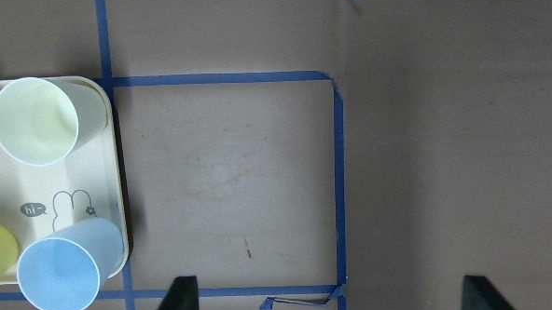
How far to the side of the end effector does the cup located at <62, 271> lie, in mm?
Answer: Left: 260 millimetres.
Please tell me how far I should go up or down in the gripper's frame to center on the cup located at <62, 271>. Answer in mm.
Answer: Down: 121 millimetres.
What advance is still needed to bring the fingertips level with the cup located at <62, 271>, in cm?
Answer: 27.1 centimetres.
